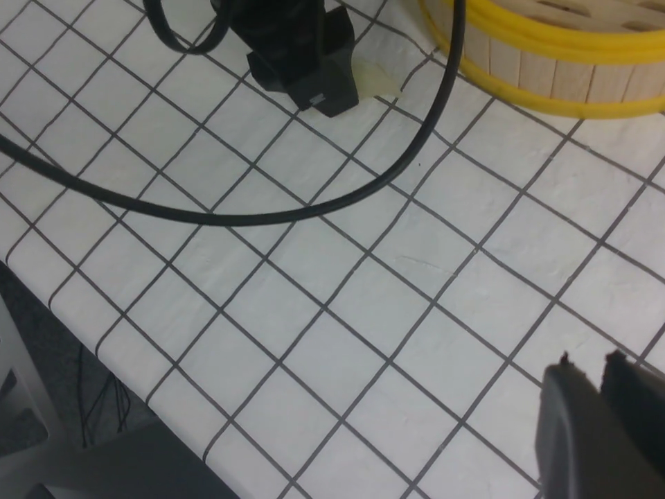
The spot at x=199, y=461 has a depth from the camera of 37.5 cm.
Between the spot at x=510, y=414 and the spot at x=81, y=324, the one that comes first in depth is the spot at x=510, y=414.
The z-distance from the camera to the spot at x=422, y=371 is 32.7 cm.
The distance from the camera to the spot at x=454, y=225 is 34.7 cm.
The spot at x=255, y=369 is at a depth of 35.0 cm.
The estimated distance from the spot at x=81, y=324 to the spot at x=497, y=179 is 26.2 cm.
Measured from the camera, the spot at x=497, y=179 is 34.9 cm away.
